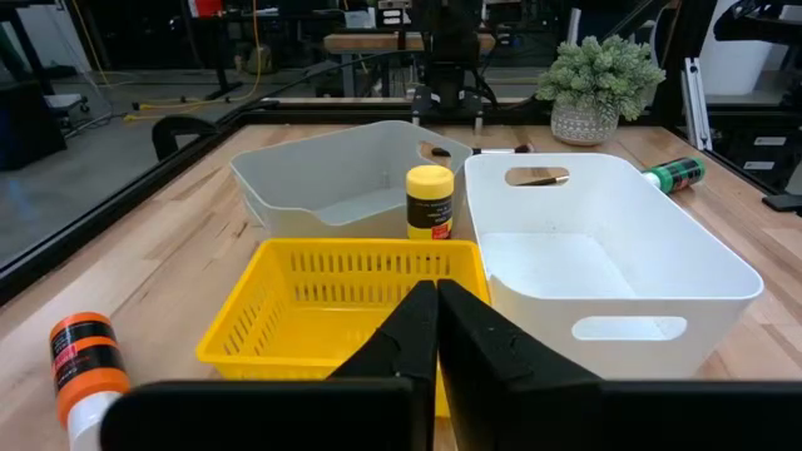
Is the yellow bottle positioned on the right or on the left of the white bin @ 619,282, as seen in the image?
left
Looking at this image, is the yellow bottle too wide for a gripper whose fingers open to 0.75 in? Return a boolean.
True
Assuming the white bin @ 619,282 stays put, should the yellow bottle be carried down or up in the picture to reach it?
down
